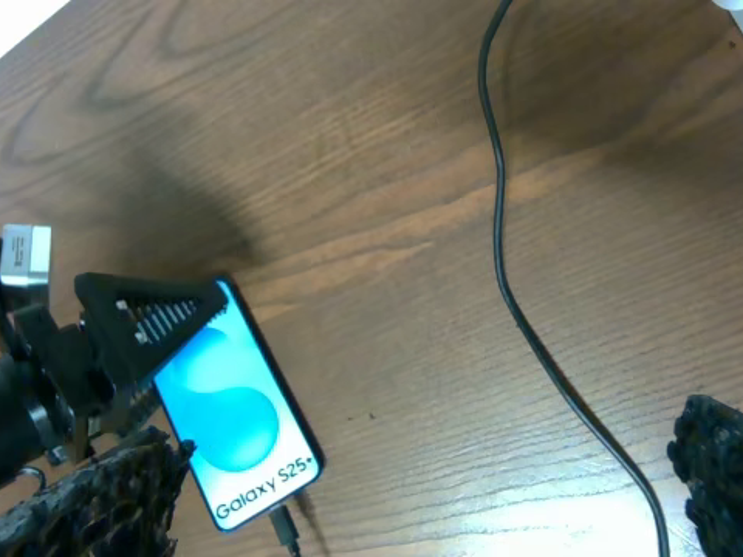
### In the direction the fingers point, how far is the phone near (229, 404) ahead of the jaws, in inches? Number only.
8

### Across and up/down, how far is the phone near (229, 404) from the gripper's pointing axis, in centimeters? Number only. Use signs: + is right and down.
-13, 16

